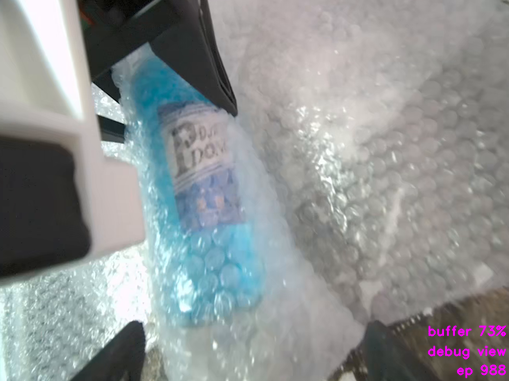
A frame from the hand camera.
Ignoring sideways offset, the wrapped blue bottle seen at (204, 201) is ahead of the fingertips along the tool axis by two inches.
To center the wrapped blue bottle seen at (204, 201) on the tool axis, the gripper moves one inch left and one inch up.
